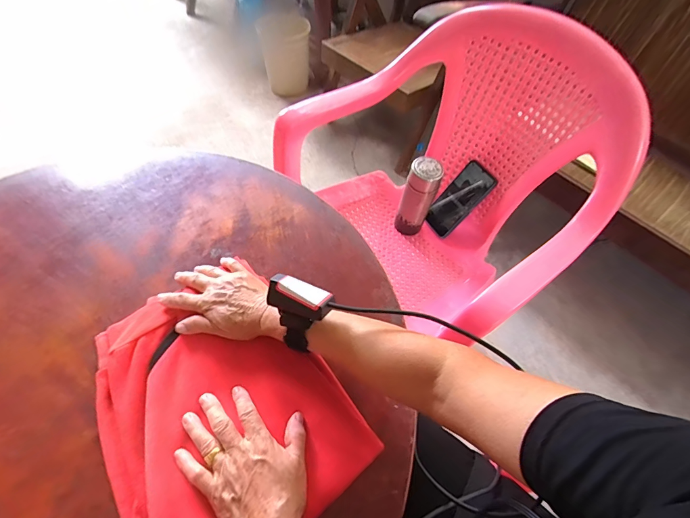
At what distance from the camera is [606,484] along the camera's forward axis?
21.6cm

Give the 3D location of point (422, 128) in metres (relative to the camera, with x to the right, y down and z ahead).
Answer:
(0.281, -0.474, 1.360)

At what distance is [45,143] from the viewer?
4.643 feet

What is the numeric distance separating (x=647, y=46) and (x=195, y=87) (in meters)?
1.601

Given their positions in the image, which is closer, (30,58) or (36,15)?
(30,58)

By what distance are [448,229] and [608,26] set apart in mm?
857

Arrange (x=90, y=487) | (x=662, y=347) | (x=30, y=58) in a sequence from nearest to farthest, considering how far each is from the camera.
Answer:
1. (x=90, y=487)
2. (x=662, y=347)
3. (x=30, y=58)

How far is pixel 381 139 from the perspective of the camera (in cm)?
146.2

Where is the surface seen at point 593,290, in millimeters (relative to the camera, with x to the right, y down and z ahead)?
(702, 89, 1055)

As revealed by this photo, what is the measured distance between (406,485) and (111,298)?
44.4cm

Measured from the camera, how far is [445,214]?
31.96 inches

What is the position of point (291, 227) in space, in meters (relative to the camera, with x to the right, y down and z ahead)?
(-0.084, -0.050, 0.595)

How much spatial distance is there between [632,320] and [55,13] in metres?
2.816

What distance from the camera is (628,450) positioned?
8.46 inches

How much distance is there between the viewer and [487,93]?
70.3cm

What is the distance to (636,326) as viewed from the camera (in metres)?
1.011

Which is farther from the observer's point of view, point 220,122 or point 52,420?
point 220,122

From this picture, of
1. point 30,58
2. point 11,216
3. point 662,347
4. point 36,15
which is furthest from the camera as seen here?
point 36,15

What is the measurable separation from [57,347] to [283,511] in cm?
35.5

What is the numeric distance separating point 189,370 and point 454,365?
0.299 meters

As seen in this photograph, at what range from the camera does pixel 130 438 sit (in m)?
0.400

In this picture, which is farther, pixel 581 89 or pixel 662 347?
pixel 662 347

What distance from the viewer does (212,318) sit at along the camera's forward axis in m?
0.442
